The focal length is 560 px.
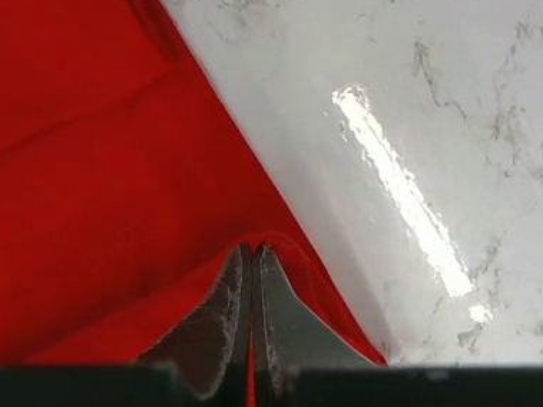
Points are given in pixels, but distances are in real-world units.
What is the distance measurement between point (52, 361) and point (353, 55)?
146mm

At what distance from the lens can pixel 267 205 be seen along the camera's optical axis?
18.5 cm

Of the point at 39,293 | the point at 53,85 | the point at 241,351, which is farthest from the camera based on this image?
the point at 39,293

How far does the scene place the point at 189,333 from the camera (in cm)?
9.2

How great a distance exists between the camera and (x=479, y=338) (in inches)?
7.87

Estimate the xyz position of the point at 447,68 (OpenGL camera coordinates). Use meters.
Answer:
(0.055, 0.042, -0.174)

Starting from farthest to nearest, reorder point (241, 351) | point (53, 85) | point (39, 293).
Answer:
point (39, 293)
point (53, 85)
point (241, 351)

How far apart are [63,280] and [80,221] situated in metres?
0.022

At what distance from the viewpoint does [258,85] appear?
17.6 cm

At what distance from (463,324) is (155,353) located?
0.472 feet

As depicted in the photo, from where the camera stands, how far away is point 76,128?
0.576 feet

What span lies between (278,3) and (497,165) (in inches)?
3.44

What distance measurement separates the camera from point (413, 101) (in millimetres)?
177

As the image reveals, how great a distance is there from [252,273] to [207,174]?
63 mm

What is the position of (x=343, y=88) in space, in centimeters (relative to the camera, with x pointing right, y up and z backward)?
(2.2, 3.6, -17.6)

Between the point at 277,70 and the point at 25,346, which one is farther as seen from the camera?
the point at 25,346

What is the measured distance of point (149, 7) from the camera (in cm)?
16.6

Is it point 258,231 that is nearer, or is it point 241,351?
point 241,351

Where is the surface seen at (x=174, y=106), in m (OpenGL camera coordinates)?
(-0.031, 0.030, -0.175)

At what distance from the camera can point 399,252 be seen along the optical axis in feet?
0.627

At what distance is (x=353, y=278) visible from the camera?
193mm

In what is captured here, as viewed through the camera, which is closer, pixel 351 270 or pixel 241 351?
pixel 241 351
